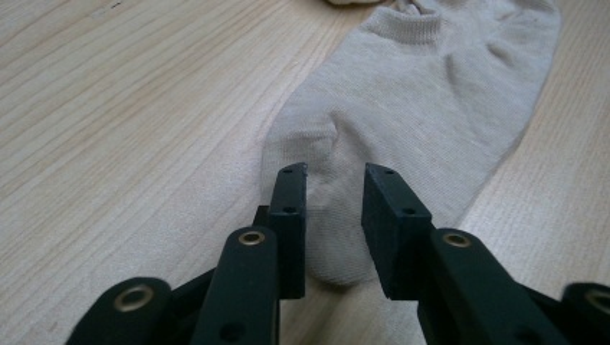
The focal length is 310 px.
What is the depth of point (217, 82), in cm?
13.9
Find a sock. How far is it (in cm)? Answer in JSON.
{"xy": [416, 102], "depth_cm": 12.5}
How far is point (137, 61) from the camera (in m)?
0.142
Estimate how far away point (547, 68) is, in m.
0.145
